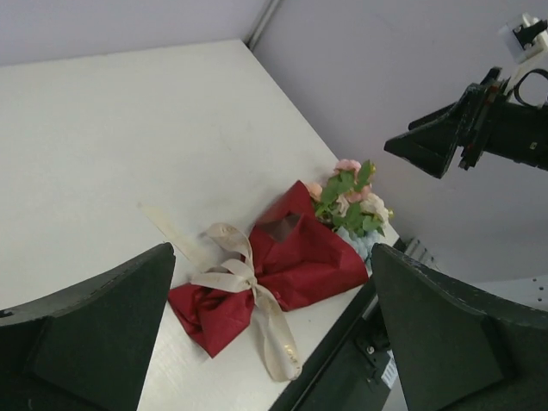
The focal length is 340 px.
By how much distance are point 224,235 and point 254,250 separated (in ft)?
0.19

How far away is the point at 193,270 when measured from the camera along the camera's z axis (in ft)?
1.82

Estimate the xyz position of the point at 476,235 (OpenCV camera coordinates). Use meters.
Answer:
(0.508, 0.077, 0.832)

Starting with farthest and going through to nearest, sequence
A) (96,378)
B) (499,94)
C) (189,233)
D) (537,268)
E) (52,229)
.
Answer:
1. (537,268)
2. (189,233)
3. (52,229)
4. (499,94)
5. (96,378)

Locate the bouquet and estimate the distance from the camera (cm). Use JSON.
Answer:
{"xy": [290, 262], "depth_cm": 56.8}

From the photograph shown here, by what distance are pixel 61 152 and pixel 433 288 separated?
0.60 metres

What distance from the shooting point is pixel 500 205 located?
0.77 meters

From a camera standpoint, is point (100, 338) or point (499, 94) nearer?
point (100, 338)

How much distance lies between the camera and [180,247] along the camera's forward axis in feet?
1.84

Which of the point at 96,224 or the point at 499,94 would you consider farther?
the point at 96,224

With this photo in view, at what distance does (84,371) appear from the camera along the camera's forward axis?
0.08 meters

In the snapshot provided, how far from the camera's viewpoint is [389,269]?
0.409ft

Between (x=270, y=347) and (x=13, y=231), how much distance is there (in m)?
0.42

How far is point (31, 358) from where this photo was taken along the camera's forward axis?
0.204ft

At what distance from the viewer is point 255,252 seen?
1.856ft

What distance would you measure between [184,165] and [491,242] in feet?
2.45

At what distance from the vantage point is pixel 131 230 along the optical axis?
534 mm

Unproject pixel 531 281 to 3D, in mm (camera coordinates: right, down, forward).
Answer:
(431, 126, 548)
